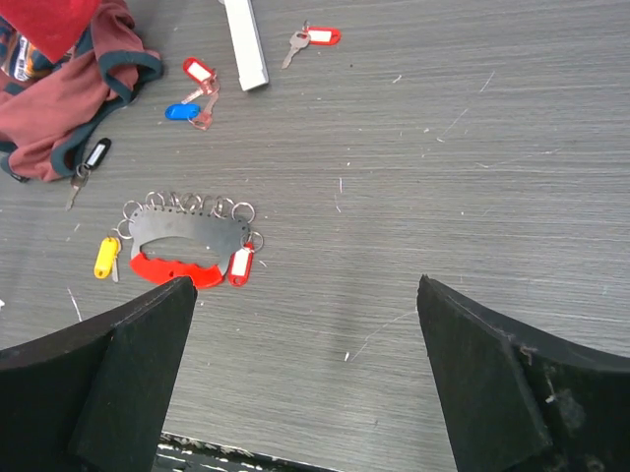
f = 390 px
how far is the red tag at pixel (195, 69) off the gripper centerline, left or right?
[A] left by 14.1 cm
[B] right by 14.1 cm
A

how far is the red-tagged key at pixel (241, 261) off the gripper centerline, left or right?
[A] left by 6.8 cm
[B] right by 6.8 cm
A

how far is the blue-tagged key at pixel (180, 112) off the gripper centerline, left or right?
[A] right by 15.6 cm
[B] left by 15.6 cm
B

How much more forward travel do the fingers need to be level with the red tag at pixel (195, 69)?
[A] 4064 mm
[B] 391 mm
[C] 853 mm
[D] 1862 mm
B

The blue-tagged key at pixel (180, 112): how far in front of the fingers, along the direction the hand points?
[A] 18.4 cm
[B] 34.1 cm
B

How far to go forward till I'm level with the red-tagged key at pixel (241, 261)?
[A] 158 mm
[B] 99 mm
A

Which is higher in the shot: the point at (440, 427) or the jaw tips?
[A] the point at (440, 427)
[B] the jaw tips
B

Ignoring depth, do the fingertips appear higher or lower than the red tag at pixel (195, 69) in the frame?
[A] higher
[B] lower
B

